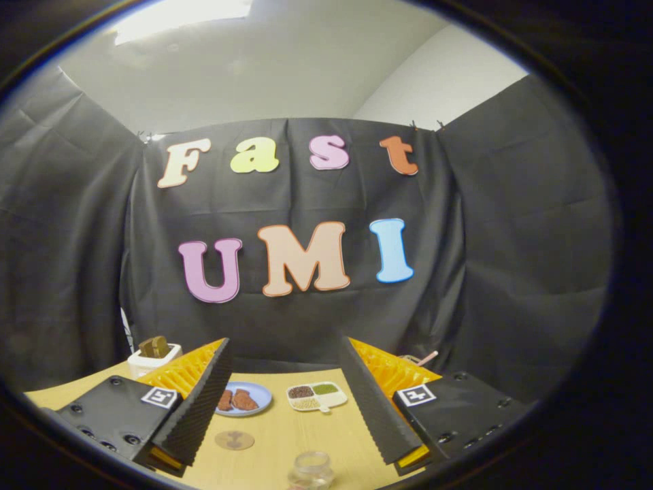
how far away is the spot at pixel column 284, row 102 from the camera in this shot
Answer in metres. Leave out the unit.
1.895
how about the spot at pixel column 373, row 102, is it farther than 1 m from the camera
Yes
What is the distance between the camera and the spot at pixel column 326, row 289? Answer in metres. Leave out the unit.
0.848
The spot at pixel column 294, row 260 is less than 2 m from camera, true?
Yes
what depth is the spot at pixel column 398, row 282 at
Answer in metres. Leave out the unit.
0.876
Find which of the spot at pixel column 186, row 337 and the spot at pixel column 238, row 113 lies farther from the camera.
spot at pixel column 238, row 113
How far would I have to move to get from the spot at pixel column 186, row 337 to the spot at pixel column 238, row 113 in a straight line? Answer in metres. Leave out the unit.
2.428
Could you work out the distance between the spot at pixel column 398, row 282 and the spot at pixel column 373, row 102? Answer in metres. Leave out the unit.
2.126
